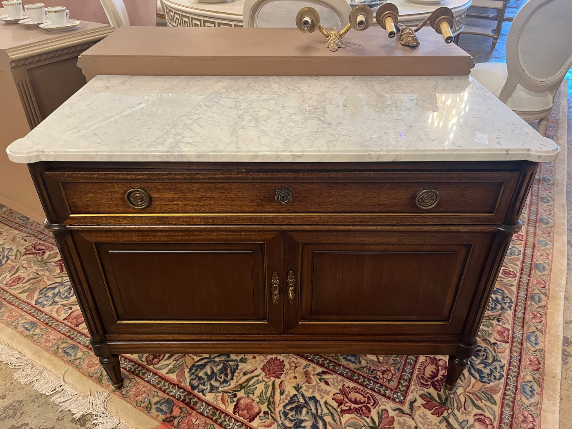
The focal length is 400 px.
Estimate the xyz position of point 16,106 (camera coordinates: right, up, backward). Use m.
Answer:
(-0.99, 0.40, -1.47)

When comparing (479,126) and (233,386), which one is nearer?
(479,126)

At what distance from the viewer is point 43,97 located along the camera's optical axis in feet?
4.93

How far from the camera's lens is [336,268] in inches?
40.9

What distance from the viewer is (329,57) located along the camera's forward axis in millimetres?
1160

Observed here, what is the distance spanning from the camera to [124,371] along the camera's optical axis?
1.36m

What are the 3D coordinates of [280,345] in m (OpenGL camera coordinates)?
(-0.02, -0.39, -1.18)

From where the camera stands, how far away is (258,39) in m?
1.29

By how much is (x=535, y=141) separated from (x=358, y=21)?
1.86ft

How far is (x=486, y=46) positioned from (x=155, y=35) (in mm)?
4231

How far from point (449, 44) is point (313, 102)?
0.55m

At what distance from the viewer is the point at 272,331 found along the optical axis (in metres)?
1.15

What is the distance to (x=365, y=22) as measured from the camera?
1.12 metres

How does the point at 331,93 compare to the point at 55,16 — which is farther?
the point at 55,16

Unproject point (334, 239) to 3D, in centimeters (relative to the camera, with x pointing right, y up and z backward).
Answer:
(12, -6, -98)

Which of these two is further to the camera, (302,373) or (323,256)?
(302,373)

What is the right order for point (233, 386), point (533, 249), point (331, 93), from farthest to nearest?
point (533, 249), point (233, 386), point (331, 93)

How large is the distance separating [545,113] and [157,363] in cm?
206

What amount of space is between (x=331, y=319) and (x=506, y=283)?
96 cm

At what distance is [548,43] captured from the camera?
1.73m

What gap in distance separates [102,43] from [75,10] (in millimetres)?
1501

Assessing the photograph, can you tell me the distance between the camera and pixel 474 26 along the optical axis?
4.61 meters

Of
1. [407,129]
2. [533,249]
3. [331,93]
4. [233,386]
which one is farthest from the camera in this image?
[533,249]
